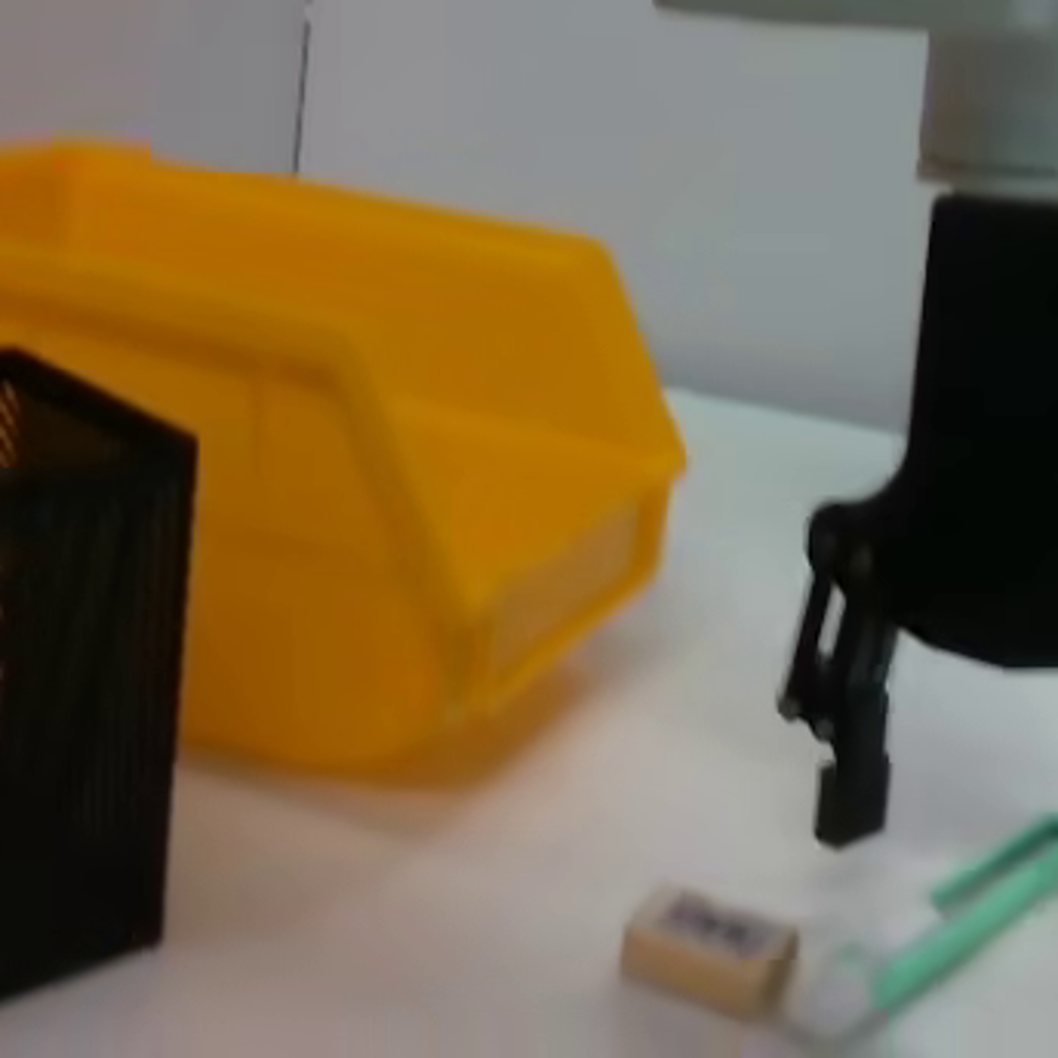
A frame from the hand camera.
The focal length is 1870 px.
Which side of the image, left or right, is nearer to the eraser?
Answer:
right
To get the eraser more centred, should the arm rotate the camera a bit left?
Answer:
no
